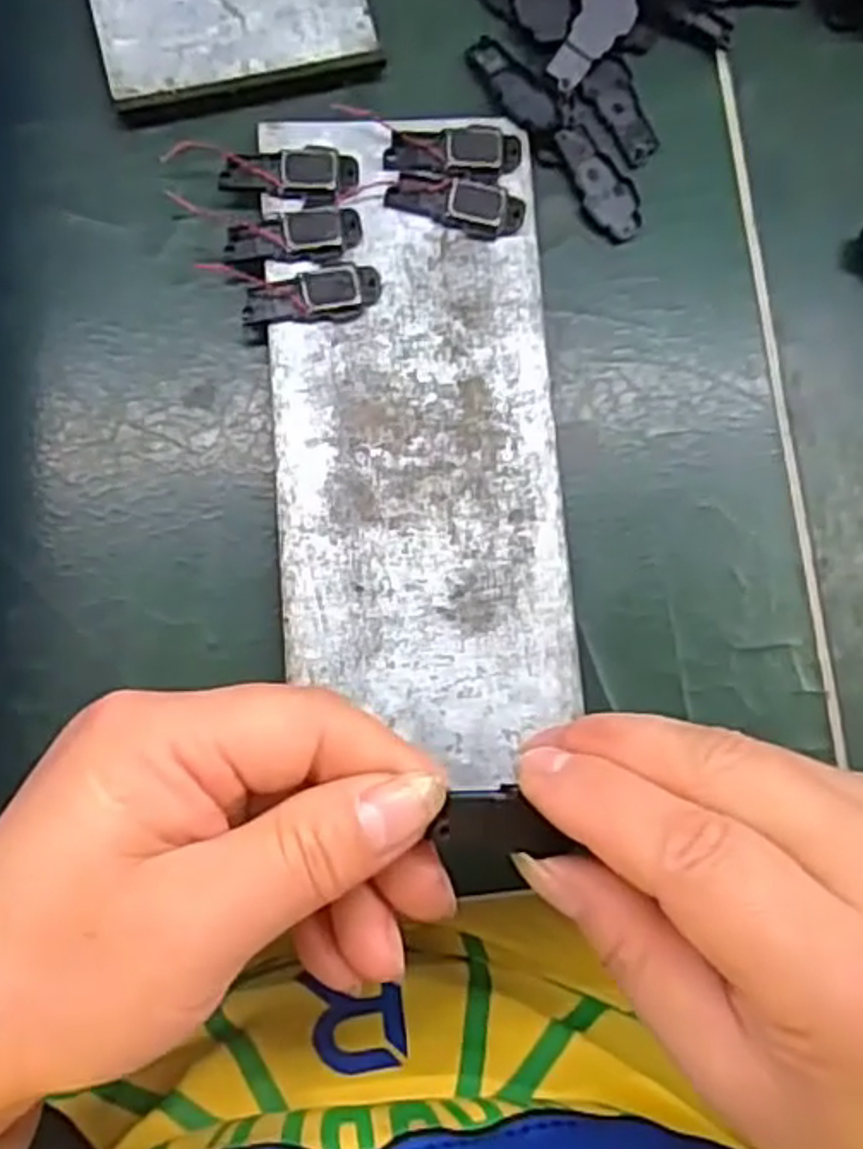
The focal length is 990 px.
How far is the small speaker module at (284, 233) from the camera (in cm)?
28.0
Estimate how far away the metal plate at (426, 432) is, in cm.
27.6
